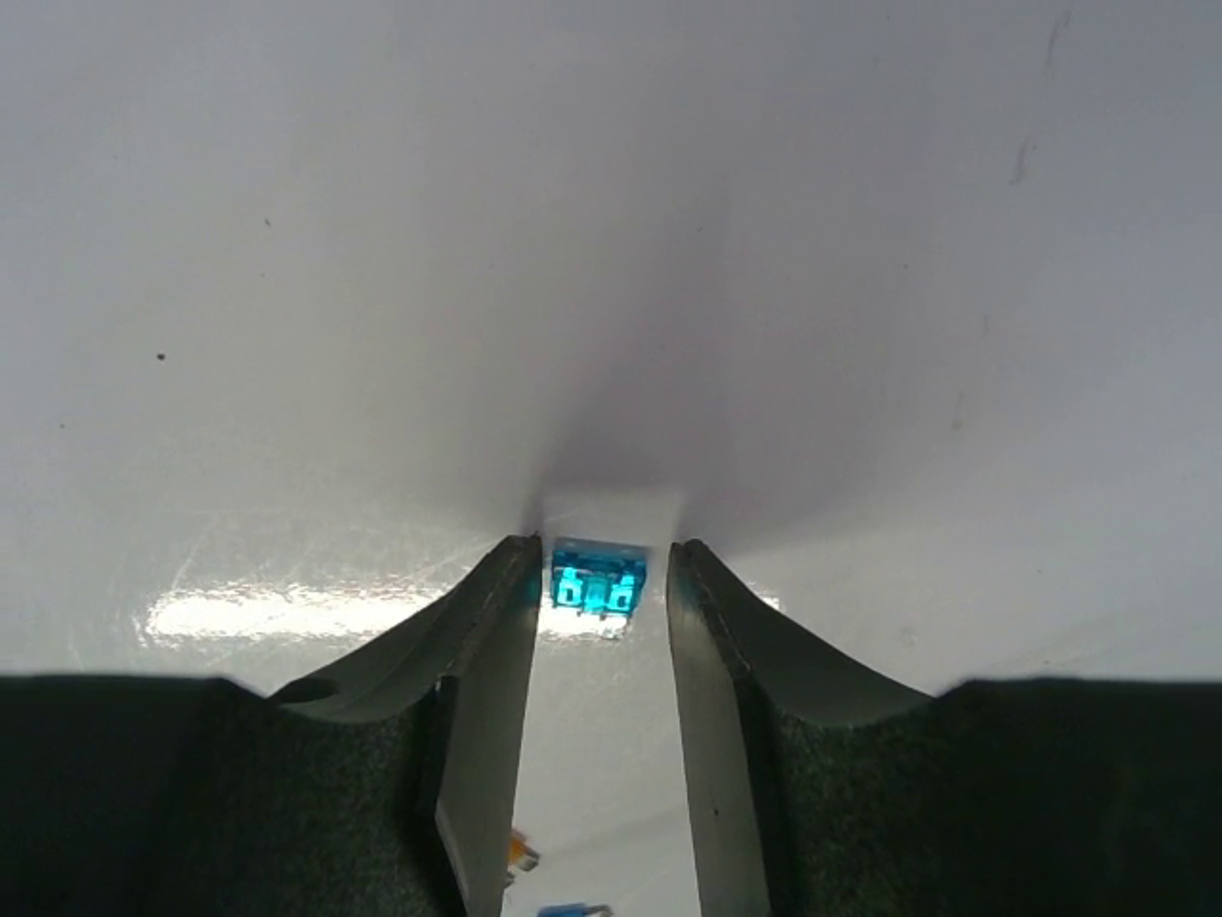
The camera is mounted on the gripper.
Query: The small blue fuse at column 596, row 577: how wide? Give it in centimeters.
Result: 1.9 centimeters
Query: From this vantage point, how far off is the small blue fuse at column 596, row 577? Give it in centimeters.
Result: 14.9 centimeters
